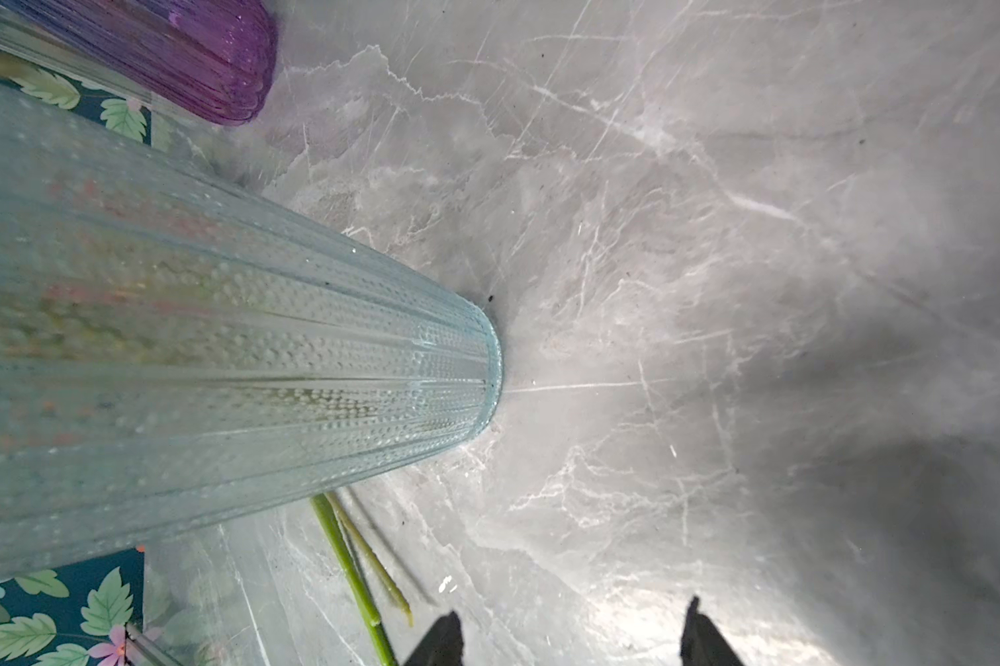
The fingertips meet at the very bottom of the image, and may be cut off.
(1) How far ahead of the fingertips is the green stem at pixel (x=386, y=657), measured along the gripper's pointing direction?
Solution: 9.1 centimeters
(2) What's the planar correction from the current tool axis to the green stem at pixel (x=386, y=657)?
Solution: Left: 9.5 centimeters, down: 14.3 centimeters
